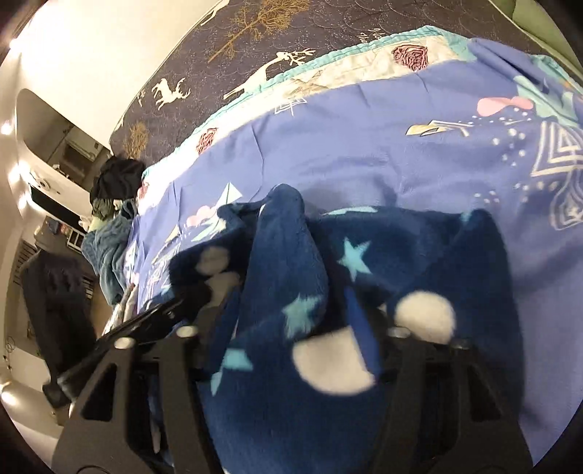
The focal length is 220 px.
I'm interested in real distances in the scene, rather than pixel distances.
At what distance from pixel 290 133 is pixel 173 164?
1.678 feet

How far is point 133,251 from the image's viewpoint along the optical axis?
710 mm

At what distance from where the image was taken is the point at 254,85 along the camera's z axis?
0.511m

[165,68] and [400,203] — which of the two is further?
[165,68]

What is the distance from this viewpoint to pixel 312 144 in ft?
1.160

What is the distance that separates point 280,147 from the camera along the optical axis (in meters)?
0.412

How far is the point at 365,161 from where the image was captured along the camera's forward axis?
0.690 ft

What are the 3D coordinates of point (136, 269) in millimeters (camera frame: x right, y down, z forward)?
(-543, 134, 638)

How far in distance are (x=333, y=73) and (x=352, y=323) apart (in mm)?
498

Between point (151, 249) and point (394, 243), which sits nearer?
point (394, 243)

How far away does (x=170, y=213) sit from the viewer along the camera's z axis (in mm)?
574

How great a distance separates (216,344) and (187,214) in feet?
1.614

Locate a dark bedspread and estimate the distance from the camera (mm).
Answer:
[219, 55], 614 mm

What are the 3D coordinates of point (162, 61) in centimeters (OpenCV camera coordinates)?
(-62.6, -82.0, 70.6)

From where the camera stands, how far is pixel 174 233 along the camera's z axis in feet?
1.682

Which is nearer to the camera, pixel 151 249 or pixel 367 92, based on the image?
pixel 367 92

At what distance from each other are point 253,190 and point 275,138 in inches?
4.43

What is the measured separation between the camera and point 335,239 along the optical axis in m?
0.138
